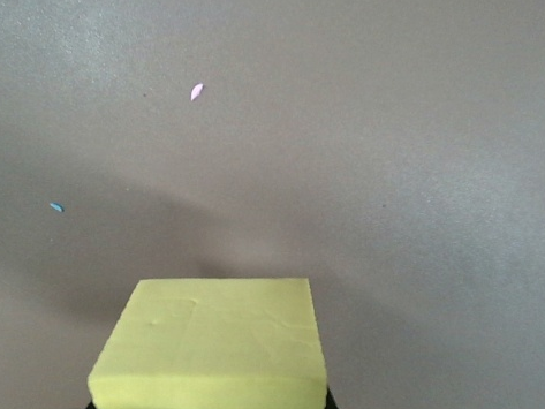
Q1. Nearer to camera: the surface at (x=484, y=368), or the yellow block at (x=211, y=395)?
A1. The yellow block at (x=211, y=395)

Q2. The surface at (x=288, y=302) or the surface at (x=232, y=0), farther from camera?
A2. The surface at (x=232, y=0)

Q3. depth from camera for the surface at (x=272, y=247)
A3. Around 0.235 m

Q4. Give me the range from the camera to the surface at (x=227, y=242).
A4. Around 0.232 m

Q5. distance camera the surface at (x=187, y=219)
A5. Around 0.228 m

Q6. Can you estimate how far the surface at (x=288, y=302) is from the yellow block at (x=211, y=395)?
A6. Around 0.046 m

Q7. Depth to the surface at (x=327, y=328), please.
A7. Around 0.245 m

